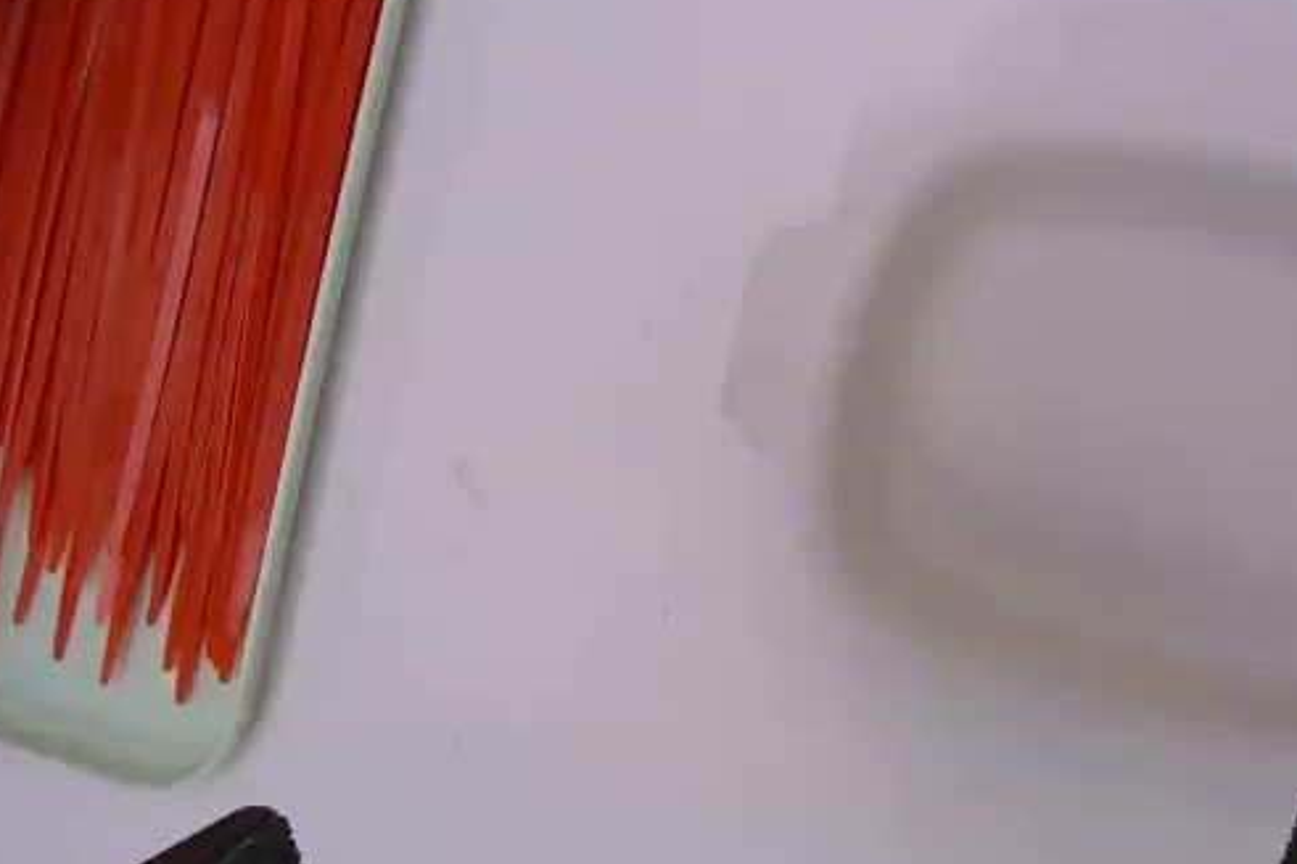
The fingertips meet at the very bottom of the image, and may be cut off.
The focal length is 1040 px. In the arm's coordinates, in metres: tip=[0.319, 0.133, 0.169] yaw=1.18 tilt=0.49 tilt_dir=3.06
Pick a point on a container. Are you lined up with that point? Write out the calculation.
Container: pixel (1208, 429)
Going straight down, the gripper lands at: (914, 612)
Gap right in the picture ≈ 0.080 m
Gap up in the picture ≈ 0.050 m
Picture right, in the arm's axes = (cos(yaw), sin(yaw)) = (cos(1.18), sin(1.18)) = (0.381, 0.925)
Picture up, in the arm's axes = (-sin(yaw), cos(yaw)) = (-0.925, 0.381)
Move = gap right × picture right + gap up × picture up = 0.080 × (0.381, 0.925) + 0.050 × (-0.925, 0.381) = (-0.016, 0.093) m
Goal = tip + move = (0.319, 0.133) + (-0.016, 0.093) = (0.303, 0.226) m
Distance to move = √((-0.016)² + 0.093²) = 0.094 m
Lined up (within 0.02 m)? 0.094 ≥ 0.02, so no
